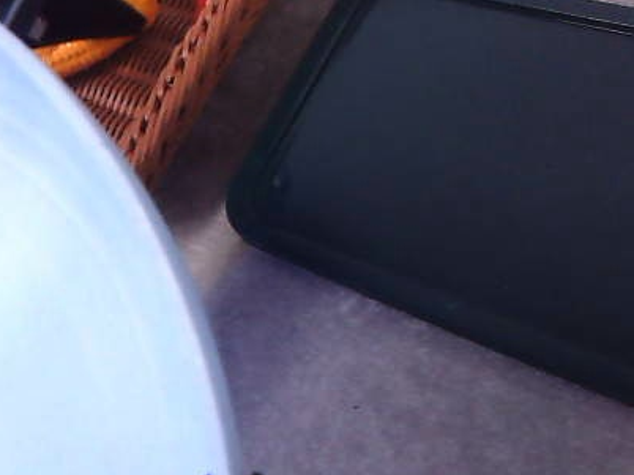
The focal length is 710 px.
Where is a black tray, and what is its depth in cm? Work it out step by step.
Position in the image: (492, 157)
Endpoints: (467, 335), (601, 3)
Apparent size = sqrt((601 - 467)**2 + (335 - 3)**2) = 358 px
True size ~ 16.3 cm
Depth = focal length * true size / apparent size = 710 * 16.3 / 358 = 32.3 cm
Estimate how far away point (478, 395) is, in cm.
29.0
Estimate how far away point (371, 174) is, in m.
0.339
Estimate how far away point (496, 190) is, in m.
0.312
